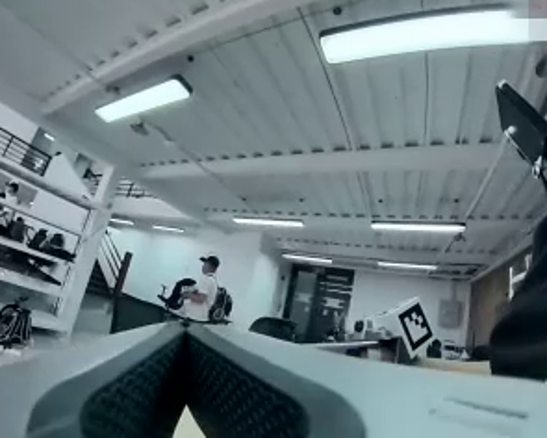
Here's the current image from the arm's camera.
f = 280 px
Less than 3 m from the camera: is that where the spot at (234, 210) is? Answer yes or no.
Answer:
no
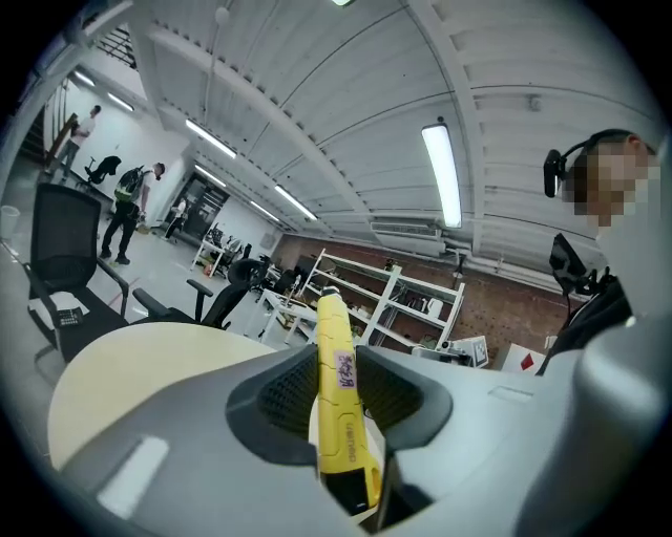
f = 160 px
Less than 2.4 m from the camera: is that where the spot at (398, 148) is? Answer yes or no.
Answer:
yes
